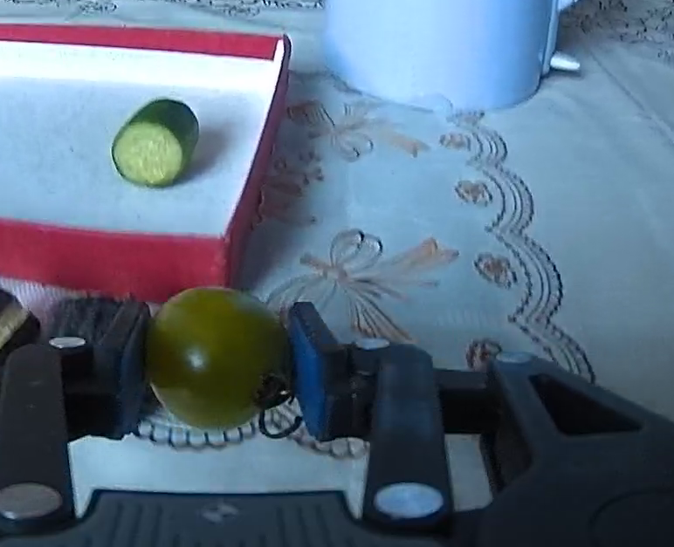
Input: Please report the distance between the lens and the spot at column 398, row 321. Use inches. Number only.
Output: 9
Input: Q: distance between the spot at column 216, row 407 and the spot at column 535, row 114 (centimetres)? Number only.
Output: 31
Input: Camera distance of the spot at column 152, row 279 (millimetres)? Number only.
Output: 219
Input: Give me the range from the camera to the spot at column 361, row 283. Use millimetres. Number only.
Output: 248
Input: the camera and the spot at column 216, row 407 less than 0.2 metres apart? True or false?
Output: true
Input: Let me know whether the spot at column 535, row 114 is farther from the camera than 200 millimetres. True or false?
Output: true
